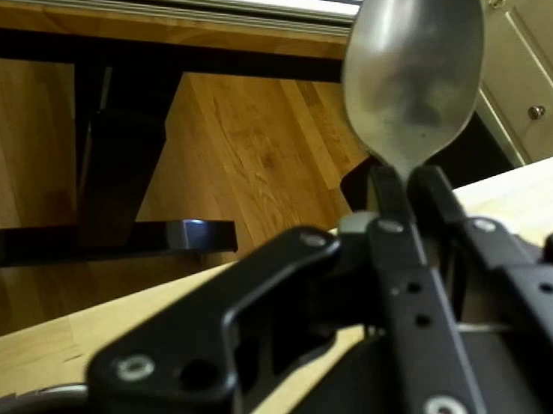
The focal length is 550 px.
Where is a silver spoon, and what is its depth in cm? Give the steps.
Location: (416, 40)
Endpoints: (349, 43), (481, 76)
Apparent size = sqrt((481 - 349)**2 + (76 - 43)**2) = 136 px
Physical size ~ 4.2 cm
Depth = focal length * physical size / apparent size = 550 * 4.2 / 136 = 17.0 cm
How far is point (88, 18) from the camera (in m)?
0.508
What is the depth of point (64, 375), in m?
0.362
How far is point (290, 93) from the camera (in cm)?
172.7
